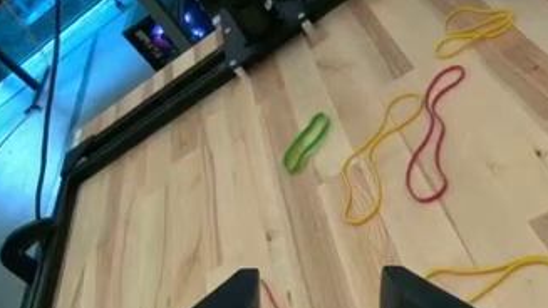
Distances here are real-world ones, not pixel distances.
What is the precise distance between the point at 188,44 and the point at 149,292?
72.27 inches

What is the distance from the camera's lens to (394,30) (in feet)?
1.989

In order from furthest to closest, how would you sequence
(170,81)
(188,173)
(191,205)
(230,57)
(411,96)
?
(170,81) → (230,57) → (188,173) → (191,205) → (411,96)

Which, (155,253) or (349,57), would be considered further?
(349,57)

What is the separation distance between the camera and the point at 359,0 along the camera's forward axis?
0.699 metres

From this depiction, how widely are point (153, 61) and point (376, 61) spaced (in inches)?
92.29

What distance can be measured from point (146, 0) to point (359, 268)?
1.997m

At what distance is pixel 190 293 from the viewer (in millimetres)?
504

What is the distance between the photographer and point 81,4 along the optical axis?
4.640 m

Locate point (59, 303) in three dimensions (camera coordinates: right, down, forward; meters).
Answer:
(-0.252, 0.177, 0.625)

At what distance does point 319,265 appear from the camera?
1.426 feet

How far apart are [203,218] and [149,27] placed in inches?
93.67

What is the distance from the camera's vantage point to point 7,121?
14.698 feet

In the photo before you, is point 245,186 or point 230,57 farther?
point 230,57

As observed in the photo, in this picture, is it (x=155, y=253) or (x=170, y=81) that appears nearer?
(x=155, y=253)

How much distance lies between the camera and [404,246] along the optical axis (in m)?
0.399

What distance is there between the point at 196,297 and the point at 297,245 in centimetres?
11.1

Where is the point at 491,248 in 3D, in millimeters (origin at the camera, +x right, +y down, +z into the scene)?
(145, 63, 357)

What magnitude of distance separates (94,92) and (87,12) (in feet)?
4.285

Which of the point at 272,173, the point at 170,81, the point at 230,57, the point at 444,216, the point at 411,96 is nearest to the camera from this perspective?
the point at 444,216

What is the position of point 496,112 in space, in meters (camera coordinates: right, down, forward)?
(0.178, -0.032, 0.435)

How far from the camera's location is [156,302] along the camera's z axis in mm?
523

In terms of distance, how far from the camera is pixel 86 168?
0.818 meters
